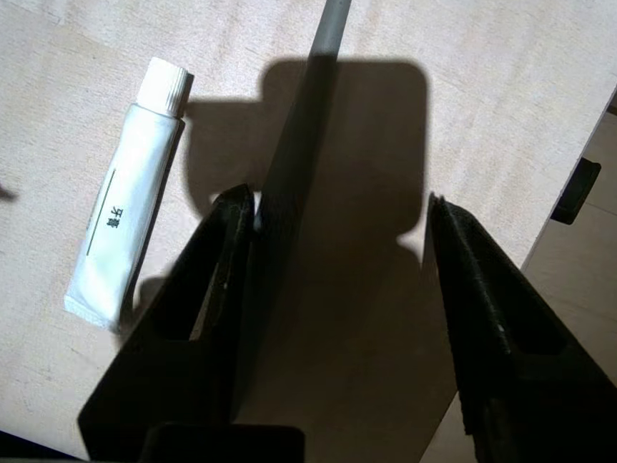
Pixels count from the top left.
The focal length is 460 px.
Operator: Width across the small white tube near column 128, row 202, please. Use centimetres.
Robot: ~1.5 centimeters
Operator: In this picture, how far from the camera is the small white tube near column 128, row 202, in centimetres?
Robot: ~11.6 centimeters
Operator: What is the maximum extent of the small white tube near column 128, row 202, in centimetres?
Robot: ~7.3 centimeters
